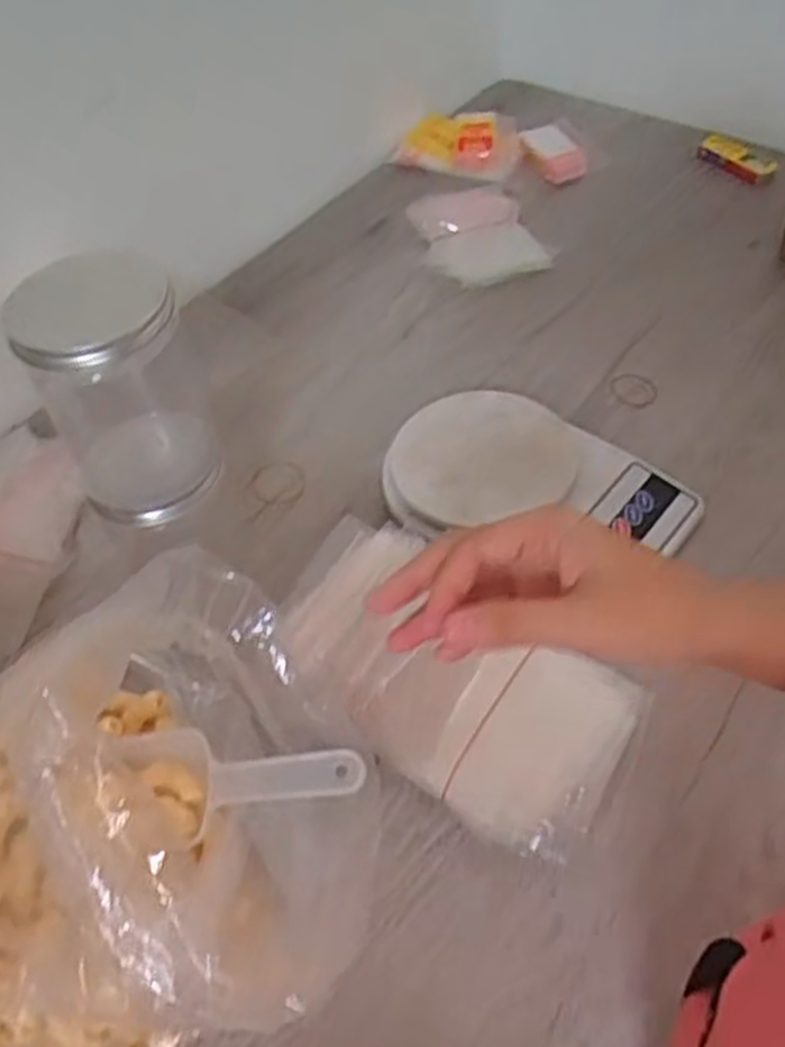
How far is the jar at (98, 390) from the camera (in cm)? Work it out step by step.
Opposite edges: (57, 260), (188, 510)
Real span ≈ 17.1 cm
Apparent span = √((188 − 57)² + (510 − 260)²) = 282 px
Focal length ≈ 900 px
Depth = focal length × real span / apparent span = 900 × 17.1 / 282 = 54.6 cm
